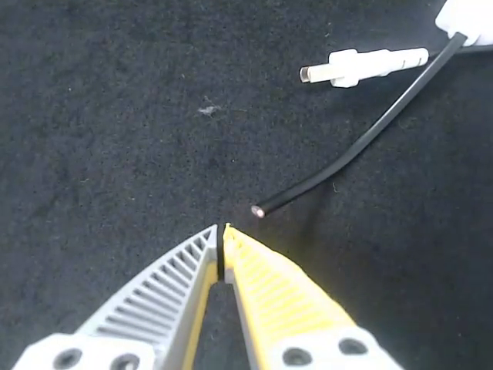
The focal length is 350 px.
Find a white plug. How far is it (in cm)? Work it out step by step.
Position in the image: (348, 67)
Endpoints: (300, 76), (428, 55)
Size in pixels = sqrt((428 - 300)^2 + (76 - 55)^2) = 130 px
True size ≈ 5.5 cm
Depth = focal length * true size / size in pixels = 350 * 5.5 / 130 = 14.8 cm
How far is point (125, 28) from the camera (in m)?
0.176
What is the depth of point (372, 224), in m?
0.145
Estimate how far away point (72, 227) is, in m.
0.155
